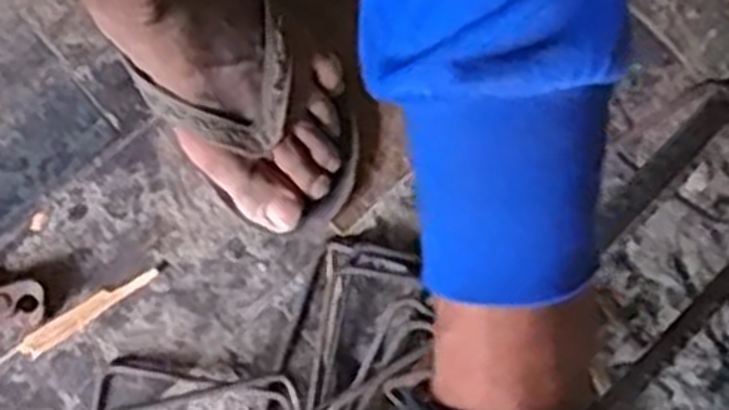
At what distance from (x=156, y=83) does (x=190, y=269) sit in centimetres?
12.1

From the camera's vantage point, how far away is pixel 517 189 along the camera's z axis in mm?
306

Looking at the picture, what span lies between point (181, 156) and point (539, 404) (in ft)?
1.254

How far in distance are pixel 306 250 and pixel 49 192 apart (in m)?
0.165

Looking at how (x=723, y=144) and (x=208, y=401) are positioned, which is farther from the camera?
(x=723, y=144)

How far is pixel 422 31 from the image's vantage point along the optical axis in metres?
0.304

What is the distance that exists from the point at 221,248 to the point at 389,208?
10.7 centimetres

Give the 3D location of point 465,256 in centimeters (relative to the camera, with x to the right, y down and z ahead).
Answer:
(2.8, 1.4, 30.9)

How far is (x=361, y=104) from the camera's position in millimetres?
664

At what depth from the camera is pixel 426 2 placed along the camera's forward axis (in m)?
0.299

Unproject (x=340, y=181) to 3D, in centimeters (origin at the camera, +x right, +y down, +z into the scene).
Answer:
(-1.5, -1.4, 65.3)

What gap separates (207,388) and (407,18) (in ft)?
1.257

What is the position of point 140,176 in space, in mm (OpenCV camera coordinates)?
(-140, -17, 649)

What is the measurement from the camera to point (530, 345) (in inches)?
12.27

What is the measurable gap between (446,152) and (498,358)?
0.196 feet

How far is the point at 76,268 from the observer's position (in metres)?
0.637

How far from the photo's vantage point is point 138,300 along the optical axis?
0.641 meters

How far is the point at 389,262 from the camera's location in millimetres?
647

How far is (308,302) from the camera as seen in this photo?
25.89 inches
